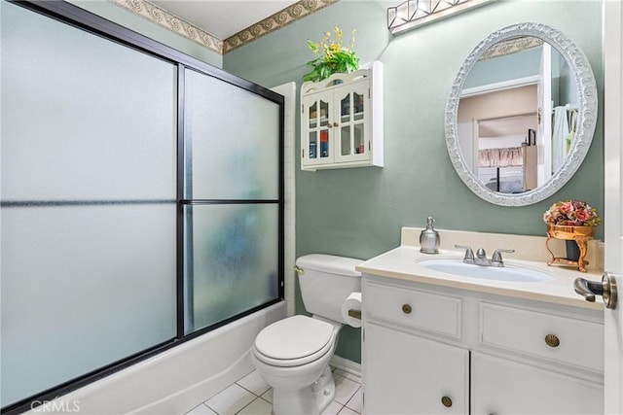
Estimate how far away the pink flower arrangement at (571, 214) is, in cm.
113.7
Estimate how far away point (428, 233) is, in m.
1.47
